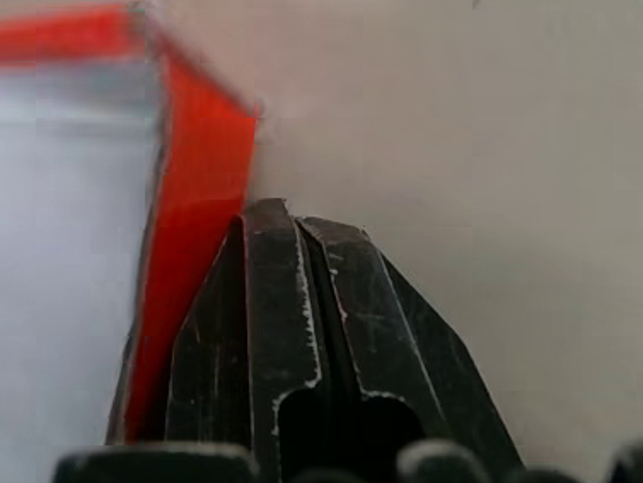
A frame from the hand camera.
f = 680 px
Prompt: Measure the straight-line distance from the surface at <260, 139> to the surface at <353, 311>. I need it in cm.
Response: 4.7 centimeters

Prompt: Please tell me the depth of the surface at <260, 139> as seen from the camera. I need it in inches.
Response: 4.3 inches

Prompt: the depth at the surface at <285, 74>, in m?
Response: 0.108 meters

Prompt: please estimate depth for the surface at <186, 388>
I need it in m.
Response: 0.064 meters

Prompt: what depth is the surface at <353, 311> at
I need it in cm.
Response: 7.1 centimeters

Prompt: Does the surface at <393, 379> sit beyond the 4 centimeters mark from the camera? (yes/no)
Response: Yes

